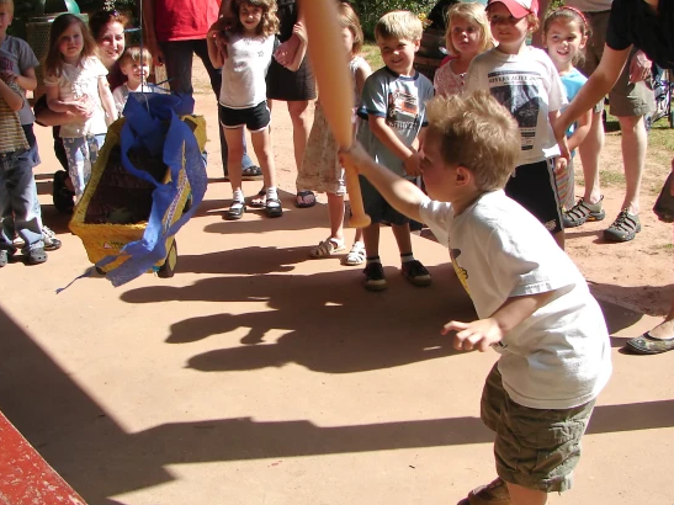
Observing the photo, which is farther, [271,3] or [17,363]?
[271,3]

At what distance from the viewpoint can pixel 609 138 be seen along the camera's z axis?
7632 millimetres

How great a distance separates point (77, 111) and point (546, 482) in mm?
3250

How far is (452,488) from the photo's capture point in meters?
2.84

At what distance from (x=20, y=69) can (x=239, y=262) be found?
1.68 m

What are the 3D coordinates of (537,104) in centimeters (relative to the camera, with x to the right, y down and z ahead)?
(82, -61, 373)

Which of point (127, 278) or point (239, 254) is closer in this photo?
point (127, 278)

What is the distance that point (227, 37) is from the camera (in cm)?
512

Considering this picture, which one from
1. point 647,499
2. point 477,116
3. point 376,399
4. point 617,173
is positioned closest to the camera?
point 477,116

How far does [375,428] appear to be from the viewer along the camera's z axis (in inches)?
126

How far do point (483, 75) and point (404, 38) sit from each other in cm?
48

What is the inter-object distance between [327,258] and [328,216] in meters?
0.72

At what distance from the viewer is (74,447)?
3.08 m

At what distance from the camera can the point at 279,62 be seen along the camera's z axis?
16.6 ft

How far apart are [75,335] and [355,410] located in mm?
1413

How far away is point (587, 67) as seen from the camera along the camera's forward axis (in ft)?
18.0

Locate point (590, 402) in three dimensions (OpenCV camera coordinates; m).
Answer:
(0.64, 0.38, 2.31)

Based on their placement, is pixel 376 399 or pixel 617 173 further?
pixel 617 173

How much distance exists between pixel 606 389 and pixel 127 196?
1.91 metres

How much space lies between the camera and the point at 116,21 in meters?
4.99

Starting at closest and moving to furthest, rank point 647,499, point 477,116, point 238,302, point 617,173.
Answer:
1. point 477,116
2. point 647,499
3. point 238,302
4. point 617,173

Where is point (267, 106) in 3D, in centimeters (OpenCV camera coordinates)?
(-42, -89, 545)

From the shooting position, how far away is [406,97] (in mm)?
4107
